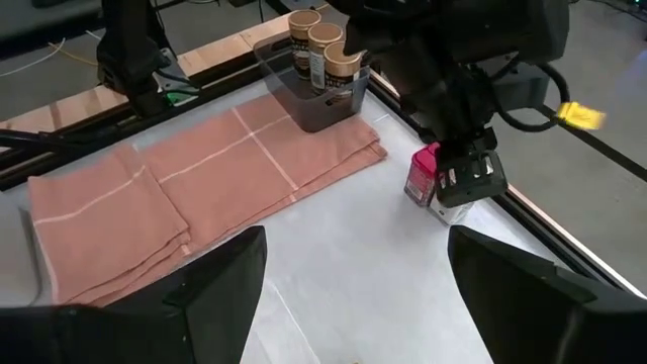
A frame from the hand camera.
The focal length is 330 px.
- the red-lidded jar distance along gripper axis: 0.335 m
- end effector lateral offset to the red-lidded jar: 0.114 m to the right
